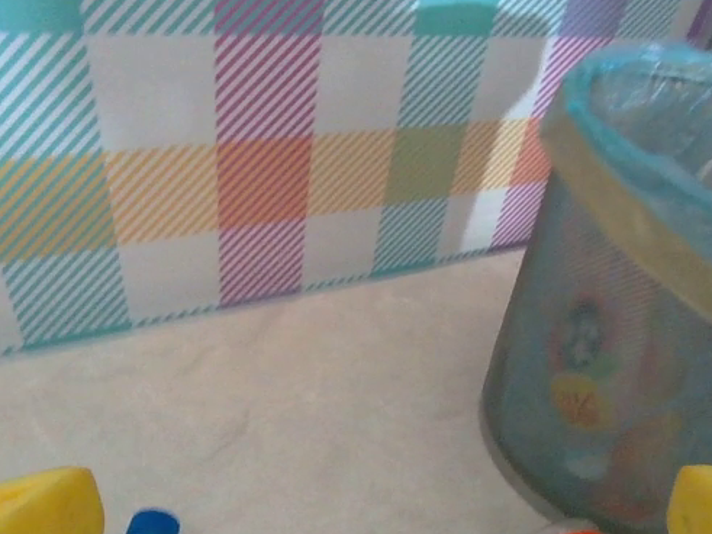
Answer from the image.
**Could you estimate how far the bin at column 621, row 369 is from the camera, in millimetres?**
Looks like 328 millimetres.

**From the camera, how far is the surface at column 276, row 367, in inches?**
I'd say 20.2 inches.

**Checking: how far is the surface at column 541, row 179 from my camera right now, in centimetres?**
Looks like 70.3 centimetres.

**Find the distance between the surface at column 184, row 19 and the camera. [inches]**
16.3 inches or so.

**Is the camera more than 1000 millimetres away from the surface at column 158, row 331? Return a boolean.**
False

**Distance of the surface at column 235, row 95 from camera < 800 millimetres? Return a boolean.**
True

